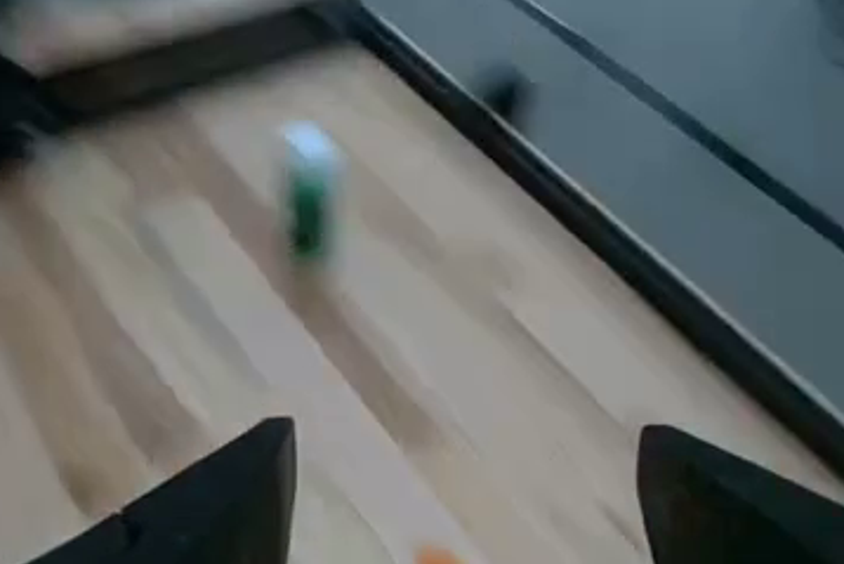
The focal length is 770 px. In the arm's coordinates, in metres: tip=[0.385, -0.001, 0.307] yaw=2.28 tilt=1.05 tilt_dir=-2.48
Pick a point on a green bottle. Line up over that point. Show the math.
Green bottle: pixel (312, 192)
Going straight down, the gripper lands: below the picture
Gap right in the picture: about -0.049 m
Gap up in the picture: about 0.329 m
Picture right, in the arm's axes = (cos(yaw), sin(yaw)) = (cos(2.28), sin(2.28)) = (-0.651, 0.759)
Picture up, in the arm's axes = (-sin(yaw), cos(yaw)) = (-0.759, -0.651)
Move = gap right * picture right + gap up * picture up = -0.049 * (-0.651, 0.759) + 0.329 * (-0.759, -0.651) = (-0.218, -0.251) m
New position = tip + move = (0.385, -0.001) + (-0.218, -0.251) = (0.167, -0.252) m
Length of the move = sqrt((-0.218)^2 + (-0.251)^2) = 0.332 m
Already lined up (within 0.02 m)? 0.332 >= 0.02, so no
